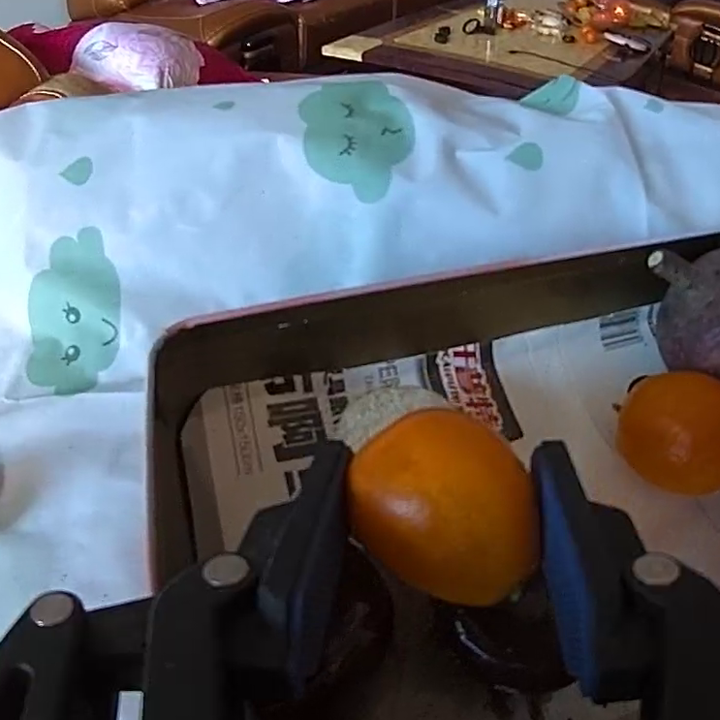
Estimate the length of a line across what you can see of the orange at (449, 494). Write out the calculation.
Real span ≈ 3.3 cm
Edge pixels: (349, 508), (532, 483)
Apparent span = sqrt((532 - 349)^2 + (508 - 483)^2) = 185 px
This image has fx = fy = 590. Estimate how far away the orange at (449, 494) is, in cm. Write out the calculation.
Distance from the camera = focal length * real span / apparent span = 590 * 3.3 / 185 = 10.5 cm
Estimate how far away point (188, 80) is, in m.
1.116
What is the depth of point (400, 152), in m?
0.208
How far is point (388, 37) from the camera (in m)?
1.556
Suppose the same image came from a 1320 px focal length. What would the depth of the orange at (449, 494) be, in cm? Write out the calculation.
Distance from the camera = focal length * real span / apparent span = 1320 * 3.3 / 185 = 23.5 cm
